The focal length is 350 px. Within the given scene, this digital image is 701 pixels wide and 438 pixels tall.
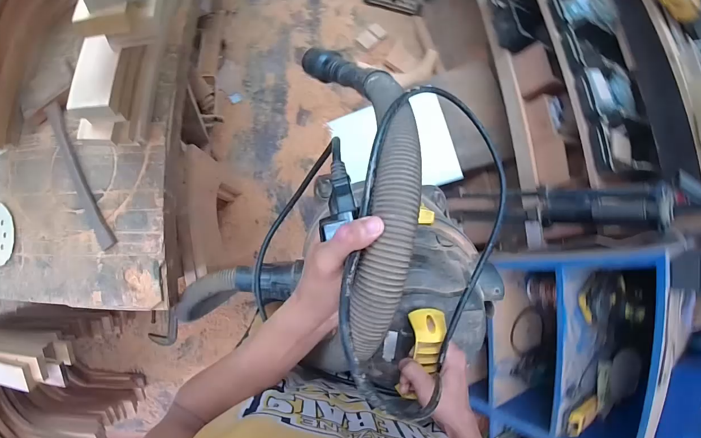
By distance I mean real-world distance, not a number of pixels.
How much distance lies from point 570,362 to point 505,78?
848 mm

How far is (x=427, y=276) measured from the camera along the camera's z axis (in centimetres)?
42.3

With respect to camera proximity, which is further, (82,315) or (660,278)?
(82,315)

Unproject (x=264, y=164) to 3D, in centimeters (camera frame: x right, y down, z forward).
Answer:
(-35.3, -22.0, 139.1)

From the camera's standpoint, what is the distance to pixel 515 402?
78.1 centimetres

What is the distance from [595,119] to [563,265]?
1.162 ft

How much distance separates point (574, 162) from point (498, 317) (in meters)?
0.484

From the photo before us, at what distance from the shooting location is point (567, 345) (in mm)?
577

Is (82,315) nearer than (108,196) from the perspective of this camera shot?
No

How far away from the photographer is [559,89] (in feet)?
2.601

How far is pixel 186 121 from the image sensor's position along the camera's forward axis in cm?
98.7

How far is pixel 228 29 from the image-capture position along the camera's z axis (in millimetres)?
1317

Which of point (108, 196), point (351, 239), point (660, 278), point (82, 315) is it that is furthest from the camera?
point (82, 315)

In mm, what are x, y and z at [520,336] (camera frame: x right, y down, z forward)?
(449, 319, 816)

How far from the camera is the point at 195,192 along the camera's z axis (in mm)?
865

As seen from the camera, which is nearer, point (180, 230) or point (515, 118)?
point (180, 230)

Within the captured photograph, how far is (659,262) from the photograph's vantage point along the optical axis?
0.377 metres

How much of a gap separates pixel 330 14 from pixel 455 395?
170.3 cm

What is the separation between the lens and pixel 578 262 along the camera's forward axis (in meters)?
0.573

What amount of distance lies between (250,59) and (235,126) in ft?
1.074

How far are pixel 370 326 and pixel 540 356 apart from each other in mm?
795

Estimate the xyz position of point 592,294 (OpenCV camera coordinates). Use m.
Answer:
(0.478, 0.158, 0.562)

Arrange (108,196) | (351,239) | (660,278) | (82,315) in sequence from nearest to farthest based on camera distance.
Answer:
1. (351,239)
2. (660,278)
3. (108,196)
4. (82,315)
